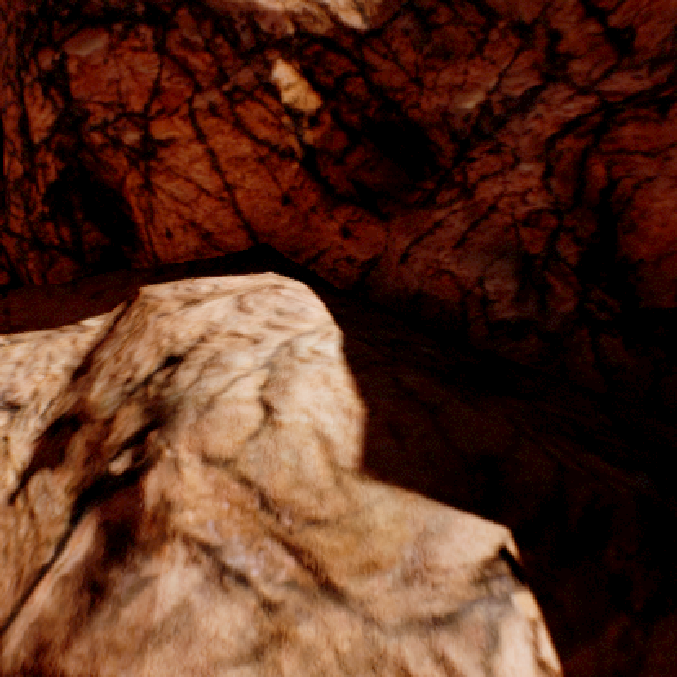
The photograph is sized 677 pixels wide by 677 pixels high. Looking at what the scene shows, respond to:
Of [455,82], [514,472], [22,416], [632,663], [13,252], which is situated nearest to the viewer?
[632,663]

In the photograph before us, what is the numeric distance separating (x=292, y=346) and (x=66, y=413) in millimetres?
2946

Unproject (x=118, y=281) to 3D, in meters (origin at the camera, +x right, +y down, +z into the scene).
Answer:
(-3.98, -1.06, 9.51)

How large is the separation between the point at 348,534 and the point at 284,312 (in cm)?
304

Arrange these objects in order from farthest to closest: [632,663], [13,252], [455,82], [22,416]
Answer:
[13,252] > [455,82] > [22,416] > [632,663]

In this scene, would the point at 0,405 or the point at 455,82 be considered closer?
the point at 0,405

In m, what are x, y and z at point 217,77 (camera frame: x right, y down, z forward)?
(-1.93, -4.22, 8.26)

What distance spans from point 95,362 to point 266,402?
321 cm

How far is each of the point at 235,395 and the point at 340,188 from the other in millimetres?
4832

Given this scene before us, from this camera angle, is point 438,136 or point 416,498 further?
point 438,136

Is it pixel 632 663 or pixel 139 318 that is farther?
pixel 139 318

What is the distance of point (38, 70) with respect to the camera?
9.01 meters

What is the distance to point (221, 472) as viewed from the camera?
4.92m

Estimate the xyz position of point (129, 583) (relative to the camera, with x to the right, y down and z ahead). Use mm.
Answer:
(-1708, 1998, 4427)

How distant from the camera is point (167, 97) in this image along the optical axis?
27.7 feet

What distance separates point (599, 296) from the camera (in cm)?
764

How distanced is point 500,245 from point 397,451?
4263 mm

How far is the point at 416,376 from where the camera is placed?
18.5 feet

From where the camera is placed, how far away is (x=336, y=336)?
6.20 meters

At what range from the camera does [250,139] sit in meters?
8.30

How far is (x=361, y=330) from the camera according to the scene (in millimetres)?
6630

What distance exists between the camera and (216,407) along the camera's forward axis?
17.6 feet

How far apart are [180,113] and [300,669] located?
791 cm
